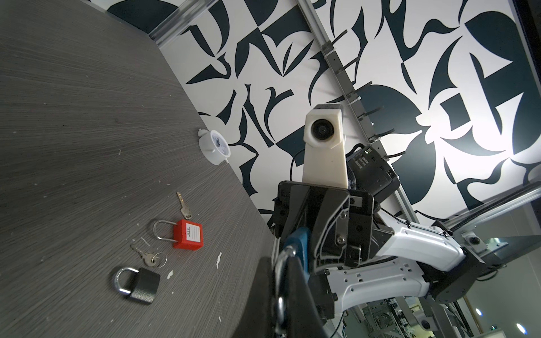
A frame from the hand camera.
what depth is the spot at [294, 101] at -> 0.64 metres
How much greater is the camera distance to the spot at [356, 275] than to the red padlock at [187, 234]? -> 0.09 metres
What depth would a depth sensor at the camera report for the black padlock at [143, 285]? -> 0.23 metres
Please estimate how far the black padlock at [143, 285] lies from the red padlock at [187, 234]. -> 0.09 metres
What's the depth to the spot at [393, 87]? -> 0.60 metres
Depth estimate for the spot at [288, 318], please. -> 0.06 metres
